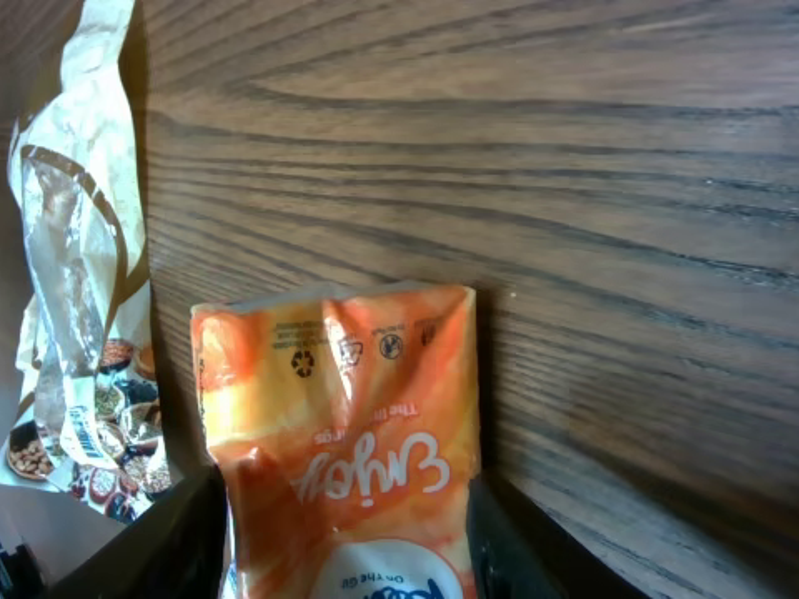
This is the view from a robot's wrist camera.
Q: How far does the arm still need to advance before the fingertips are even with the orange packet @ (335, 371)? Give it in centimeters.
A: 0.9
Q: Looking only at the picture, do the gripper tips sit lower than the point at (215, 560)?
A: nope
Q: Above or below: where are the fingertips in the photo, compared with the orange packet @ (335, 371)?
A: below
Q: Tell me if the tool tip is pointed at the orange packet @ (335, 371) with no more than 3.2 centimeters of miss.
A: yep
